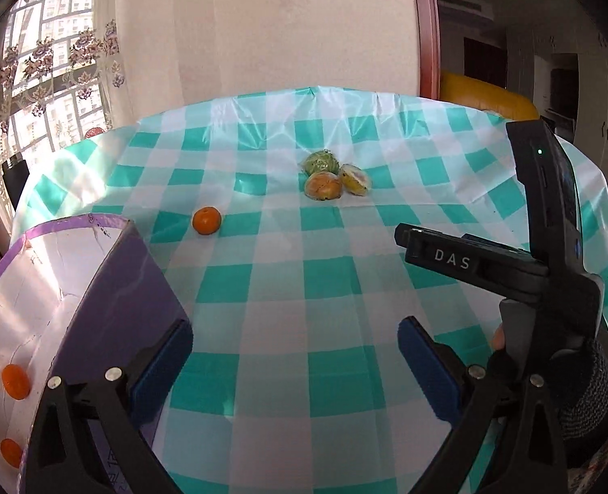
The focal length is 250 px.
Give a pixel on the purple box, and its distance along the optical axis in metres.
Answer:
(107, 308), 0.106 metres

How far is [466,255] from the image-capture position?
0.109 m

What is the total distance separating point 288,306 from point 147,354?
0.540 feet

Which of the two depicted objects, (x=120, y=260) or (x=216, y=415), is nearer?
(x=120, y=260)

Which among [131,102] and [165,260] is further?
[131,102]

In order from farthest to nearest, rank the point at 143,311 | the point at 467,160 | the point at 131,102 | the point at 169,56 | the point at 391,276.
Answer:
the point at 131,102 → the point at 169,56 → the point at 467,160 → the point at 391,276 → the point at 143,311

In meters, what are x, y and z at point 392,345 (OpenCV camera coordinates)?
(0.075, 0.082, 0.189)

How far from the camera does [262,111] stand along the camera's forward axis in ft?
1.389

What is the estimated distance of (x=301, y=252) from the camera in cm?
29.0

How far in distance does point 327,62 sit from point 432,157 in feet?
1.861

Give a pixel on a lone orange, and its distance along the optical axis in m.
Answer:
(206, 220), 0.313 m

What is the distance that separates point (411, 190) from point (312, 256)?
0.788ft

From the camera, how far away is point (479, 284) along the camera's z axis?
0.334 ft

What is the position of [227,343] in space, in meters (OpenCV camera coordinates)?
(-0.066, 0.084, 0.198)

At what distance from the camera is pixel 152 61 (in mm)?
615

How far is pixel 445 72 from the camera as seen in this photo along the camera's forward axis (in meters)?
0.999

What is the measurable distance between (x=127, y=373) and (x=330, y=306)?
0.615 feet

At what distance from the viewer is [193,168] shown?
1.288ft

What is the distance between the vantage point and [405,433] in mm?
129
